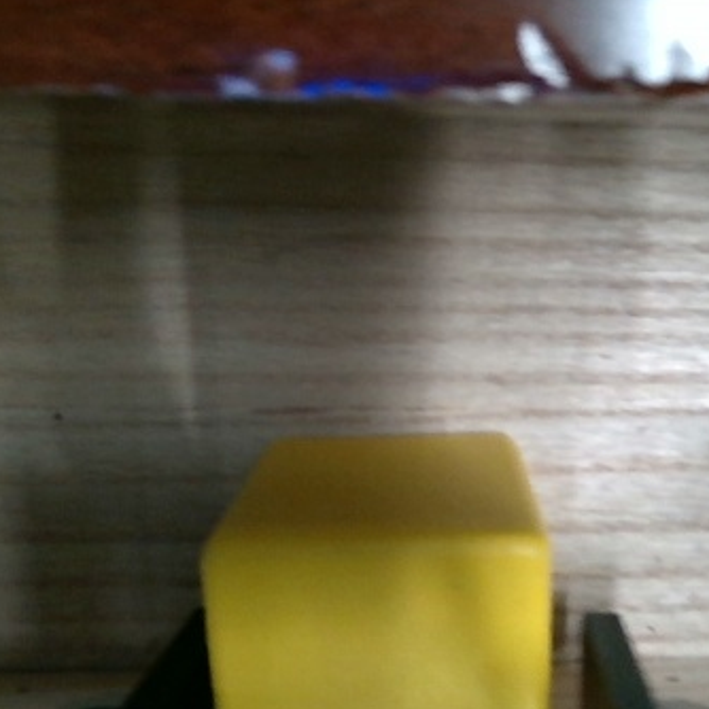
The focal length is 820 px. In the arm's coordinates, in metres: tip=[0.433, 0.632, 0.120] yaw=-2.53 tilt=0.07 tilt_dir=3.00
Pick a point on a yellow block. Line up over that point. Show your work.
Yellow block: pixel (381, 678)
Spot straight below the gripper: (413, 650)
Offset right in the image: about -0.003 m
Offset up in the image: about 0.020 m (measured in the arm's xy plane; from this camera angle, the point appears below the landing spot)
Image right, in the arm's axes = (cos(yaw), sin(yaw)) = (cos(-2.53), sin(-2.53)) = (-0.819, -0.574)
Image up, in the arm's axes = (-sin(yaw), cos(yaw)) = (0.574, -0.819)
Move = offset right * image right + offset up * image up = -0.003 * (-0.819, -0.574) + 0.020 * (0.574, -0.819) = (0.014, -0.015) m
Goal = tip + move = (0.433, 0.632) + (0.014, -0.015) = (0.447, 0.617) m
Distance to move = sqrt(0.014^2 + (-0.015)^2) = 0.021 m
Lined up to begin with (within 0.02 m)? 0.021 >= 0.02, so no
